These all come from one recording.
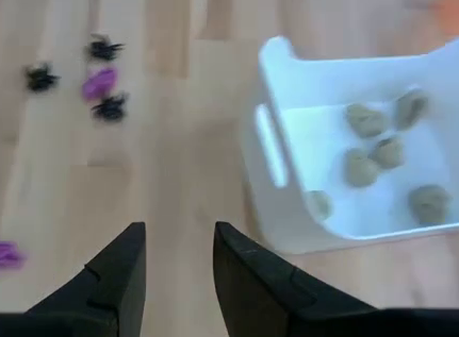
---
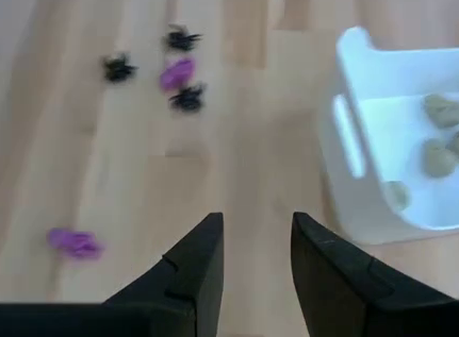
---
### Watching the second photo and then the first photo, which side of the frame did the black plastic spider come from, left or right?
right

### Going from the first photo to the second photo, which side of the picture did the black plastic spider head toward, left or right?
right

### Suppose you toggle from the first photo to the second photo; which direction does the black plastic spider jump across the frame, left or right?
right

